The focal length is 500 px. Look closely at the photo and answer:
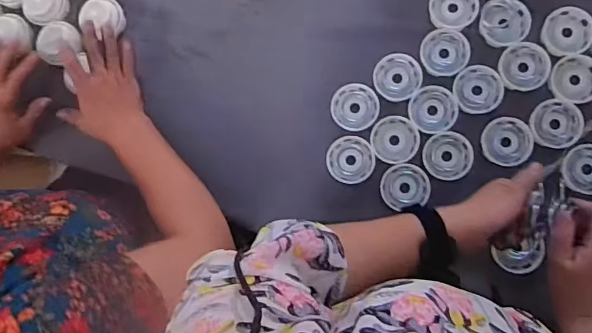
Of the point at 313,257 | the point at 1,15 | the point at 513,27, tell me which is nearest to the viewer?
the point at 313,257

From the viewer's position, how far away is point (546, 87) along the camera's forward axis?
24.17 inches

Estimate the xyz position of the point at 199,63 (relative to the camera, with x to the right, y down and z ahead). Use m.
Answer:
(-0.134, -0.143, 0.693)

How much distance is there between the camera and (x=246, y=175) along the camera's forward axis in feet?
2.229

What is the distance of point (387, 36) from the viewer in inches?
25.99

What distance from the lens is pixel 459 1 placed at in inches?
25.12

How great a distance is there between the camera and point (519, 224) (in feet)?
1.629

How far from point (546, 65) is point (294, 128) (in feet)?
1.057

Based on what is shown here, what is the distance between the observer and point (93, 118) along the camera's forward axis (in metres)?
0.649

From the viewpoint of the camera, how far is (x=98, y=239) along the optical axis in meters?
0.550

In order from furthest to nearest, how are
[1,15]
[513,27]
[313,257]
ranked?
[1,15]
[513,27]
[313,257]

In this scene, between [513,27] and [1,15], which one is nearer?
[513,27]

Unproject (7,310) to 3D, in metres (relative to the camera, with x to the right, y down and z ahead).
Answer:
(-0.237, 0.119, 0.411)

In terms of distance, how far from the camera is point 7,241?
1.679 ft

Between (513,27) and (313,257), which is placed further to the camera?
(513,27)

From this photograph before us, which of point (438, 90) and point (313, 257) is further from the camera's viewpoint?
point (438, 90)

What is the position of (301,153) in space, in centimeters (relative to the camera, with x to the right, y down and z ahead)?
(0.7, -1.7, 67.0)

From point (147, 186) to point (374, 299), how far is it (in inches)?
14.77

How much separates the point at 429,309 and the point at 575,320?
0.731 feet

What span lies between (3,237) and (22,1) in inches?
14.11

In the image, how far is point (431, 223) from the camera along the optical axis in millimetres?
456

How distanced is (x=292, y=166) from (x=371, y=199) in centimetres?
11.3

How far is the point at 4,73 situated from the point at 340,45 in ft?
1.436
